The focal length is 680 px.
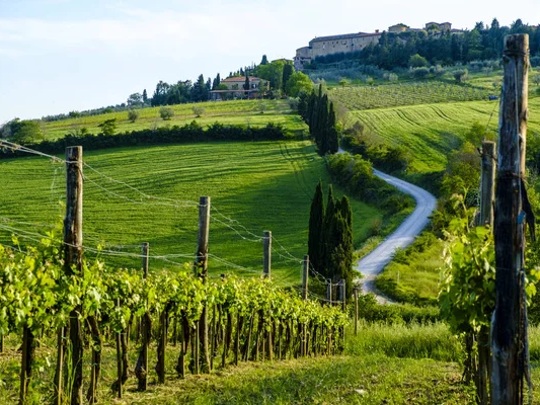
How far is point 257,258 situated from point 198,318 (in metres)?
30.3

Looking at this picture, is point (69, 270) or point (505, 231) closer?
point (505, 231)

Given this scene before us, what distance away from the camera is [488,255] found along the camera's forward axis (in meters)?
6.82

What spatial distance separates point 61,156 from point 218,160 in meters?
16.0

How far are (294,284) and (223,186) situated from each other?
26322 millimetres

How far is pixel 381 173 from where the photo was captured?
217 ft

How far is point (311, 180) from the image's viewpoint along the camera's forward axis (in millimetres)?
61933

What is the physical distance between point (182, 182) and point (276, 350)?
43.3 m

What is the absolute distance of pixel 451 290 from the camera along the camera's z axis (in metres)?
7.30

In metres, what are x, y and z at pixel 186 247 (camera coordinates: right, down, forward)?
(-5.39, 2.93, 44.43)

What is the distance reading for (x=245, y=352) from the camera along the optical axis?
1513 cm

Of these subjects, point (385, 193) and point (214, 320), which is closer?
point (214, 320)

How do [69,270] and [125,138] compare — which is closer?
[69,270]

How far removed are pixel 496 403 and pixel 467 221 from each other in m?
1.92

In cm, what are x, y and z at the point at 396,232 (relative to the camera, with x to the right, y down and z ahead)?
(895, 211, 4850)

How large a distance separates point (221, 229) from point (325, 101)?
2668 centimetres

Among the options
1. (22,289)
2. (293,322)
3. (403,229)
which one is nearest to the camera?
(22,289)

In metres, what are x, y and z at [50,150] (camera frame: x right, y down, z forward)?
(-22.77, -5.40, 70.79)

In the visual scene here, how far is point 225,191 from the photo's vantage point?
192 feet

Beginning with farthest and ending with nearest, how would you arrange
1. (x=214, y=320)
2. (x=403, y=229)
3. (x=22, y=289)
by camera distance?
(x=403, y=229)
(x=214, y=320)
(x=22, y=289)

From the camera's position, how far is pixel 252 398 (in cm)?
1001

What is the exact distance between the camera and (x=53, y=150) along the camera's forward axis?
70664 mm

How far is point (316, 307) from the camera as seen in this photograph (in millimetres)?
19212
